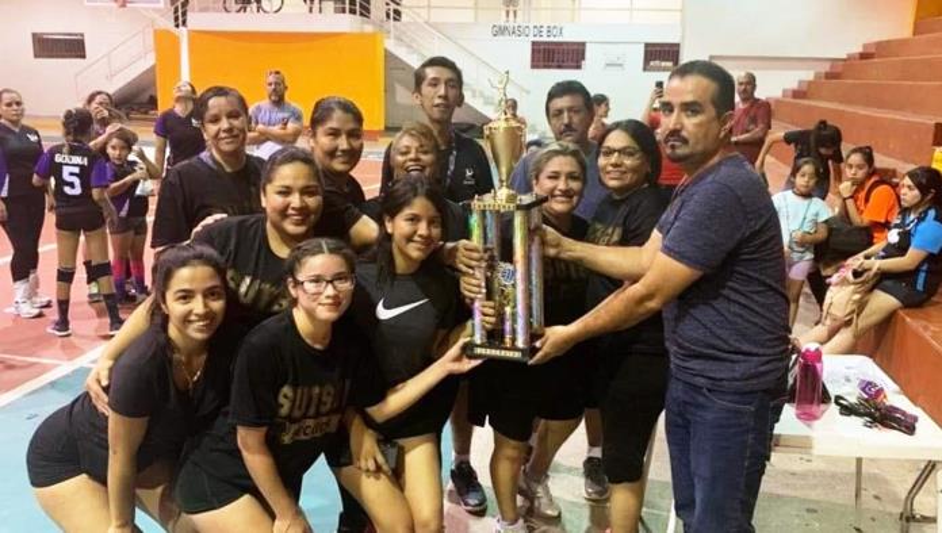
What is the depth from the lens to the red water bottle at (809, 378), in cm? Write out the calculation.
Edge pixels: (809, 344), (809, 423)
Physical size parallel to the image plane ≈ 29.4 cm
Size in the image = 423 - 344 = 79 px
Focal length ≈ 780 px
Distance from the camera = focal length * physical size / size in the image = 780 * 29.4 / 79 = 290.3 cm
